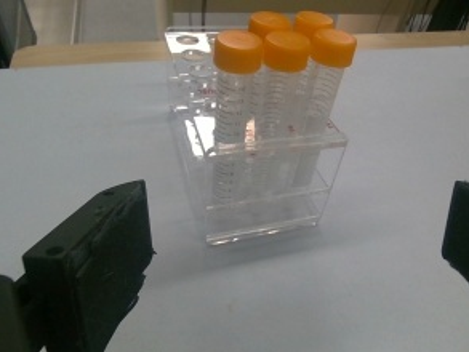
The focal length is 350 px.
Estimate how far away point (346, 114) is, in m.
0.346
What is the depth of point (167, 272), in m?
0.201
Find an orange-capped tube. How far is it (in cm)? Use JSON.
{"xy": [311, 20], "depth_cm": 17.6}
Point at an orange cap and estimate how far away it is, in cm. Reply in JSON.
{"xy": [239, 45], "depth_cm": 14.5}
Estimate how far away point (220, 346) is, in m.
0.175
